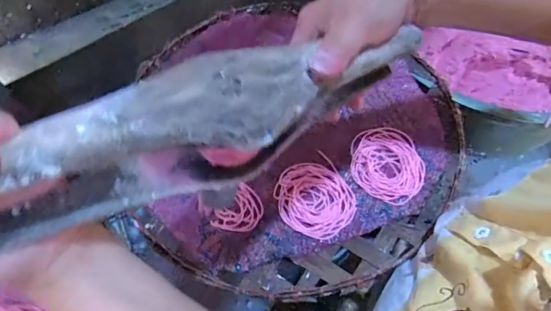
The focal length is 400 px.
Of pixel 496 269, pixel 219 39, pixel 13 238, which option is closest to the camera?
pixel 13 238

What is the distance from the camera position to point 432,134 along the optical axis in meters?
0.46

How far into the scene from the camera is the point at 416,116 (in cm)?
46.6

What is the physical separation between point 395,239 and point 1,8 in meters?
0.69

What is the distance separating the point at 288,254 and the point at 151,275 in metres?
0.15

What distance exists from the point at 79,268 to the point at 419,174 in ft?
1.09

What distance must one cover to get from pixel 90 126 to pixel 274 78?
0.10 meters

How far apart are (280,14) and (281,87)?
1.132 ft

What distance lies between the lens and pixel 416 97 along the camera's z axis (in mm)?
478

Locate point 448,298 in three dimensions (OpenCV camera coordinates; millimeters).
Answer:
(124, 103, 289)

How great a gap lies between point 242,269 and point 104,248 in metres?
0.15

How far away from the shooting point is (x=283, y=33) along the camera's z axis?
21.03 inches

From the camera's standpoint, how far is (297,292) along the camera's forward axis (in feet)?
1.23

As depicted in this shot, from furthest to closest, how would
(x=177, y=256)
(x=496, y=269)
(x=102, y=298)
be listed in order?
(x=177, y=256) → (x=496, y=269) → (x=102, y=298)

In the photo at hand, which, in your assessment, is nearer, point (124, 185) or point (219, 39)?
point (124, 185)

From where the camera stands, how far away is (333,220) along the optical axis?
40.7cm

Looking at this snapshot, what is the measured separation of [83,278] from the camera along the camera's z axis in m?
0.25

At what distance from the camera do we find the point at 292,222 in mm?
406

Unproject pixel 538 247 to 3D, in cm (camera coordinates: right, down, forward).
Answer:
(16.4, 5.7, 25.0)

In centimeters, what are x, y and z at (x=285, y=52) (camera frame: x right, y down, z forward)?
(0.7, -6.6, 25.8)

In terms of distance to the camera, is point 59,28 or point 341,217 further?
point 59,28

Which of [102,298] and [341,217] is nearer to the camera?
[102,298]

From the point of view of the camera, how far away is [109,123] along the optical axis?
0.20 m
